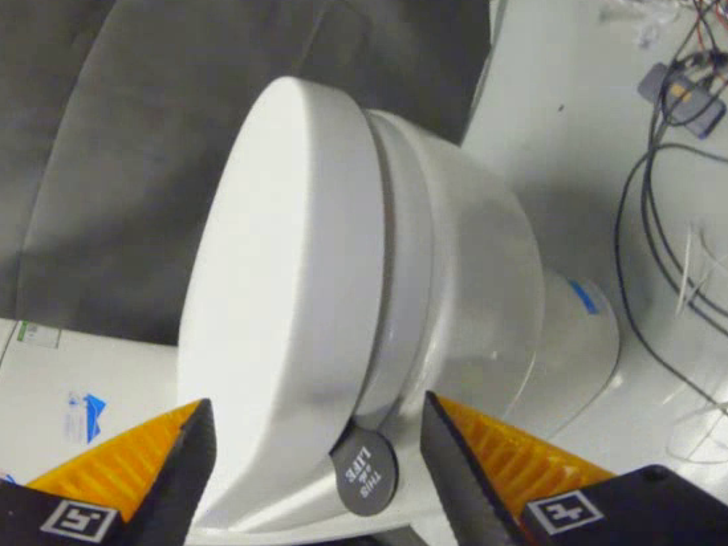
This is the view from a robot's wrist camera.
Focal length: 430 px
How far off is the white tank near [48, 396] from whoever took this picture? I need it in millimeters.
Approx. 390 millimetres
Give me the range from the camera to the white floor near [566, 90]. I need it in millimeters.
Approx. 517 millimetres
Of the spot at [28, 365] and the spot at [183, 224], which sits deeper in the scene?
The spot at [183, 224]
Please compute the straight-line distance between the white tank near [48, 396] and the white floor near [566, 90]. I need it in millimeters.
Approx. 812 millimetres
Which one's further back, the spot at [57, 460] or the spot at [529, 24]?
The spot at [529, 24]
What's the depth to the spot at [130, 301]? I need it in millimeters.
Approx. 674 millimetres
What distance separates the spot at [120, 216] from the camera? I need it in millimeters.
Approx. 610 millimetres
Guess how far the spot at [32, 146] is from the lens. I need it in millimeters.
Approx. 502 millimetres
